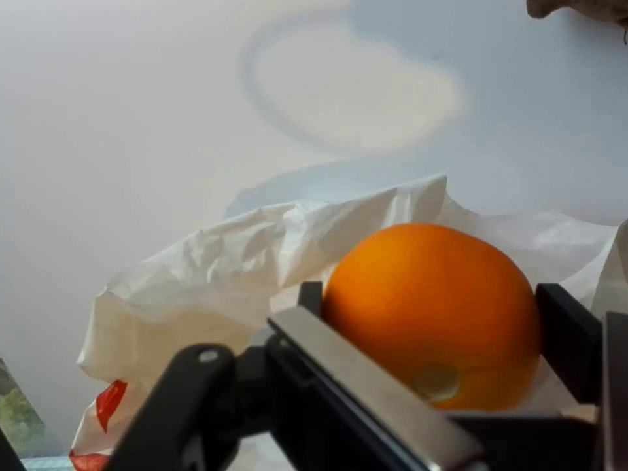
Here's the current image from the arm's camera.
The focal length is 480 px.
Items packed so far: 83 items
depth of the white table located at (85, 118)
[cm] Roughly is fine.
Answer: 39cm
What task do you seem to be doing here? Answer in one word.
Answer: Bagging
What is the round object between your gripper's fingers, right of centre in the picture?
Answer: An orange
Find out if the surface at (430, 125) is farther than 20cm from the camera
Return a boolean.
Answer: True
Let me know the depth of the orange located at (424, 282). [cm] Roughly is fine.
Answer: 14cm
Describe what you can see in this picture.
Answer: A black and silver gripper is around an orange, with a crumpled white plastic bag behind it on a white surface.
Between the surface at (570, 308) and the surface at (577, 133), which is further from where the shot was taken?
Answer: The surface at (577, 133)
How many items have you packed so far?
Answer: I have packed 83 items so far.
